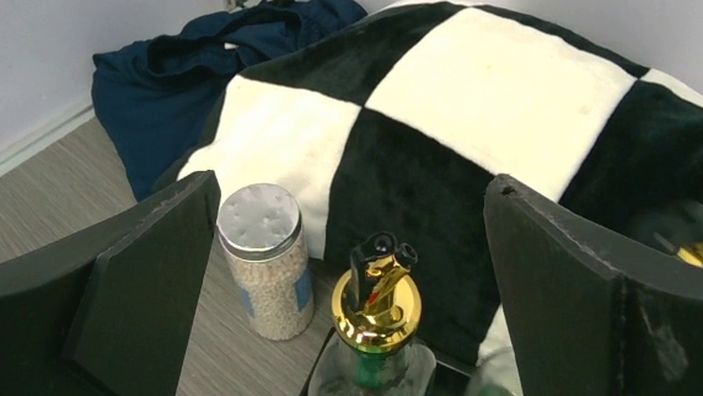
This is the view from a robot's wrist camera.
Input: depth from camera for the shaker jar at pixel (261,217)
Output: 36.8 cm
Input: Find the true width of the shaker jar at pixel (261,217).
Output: 5.4 cm
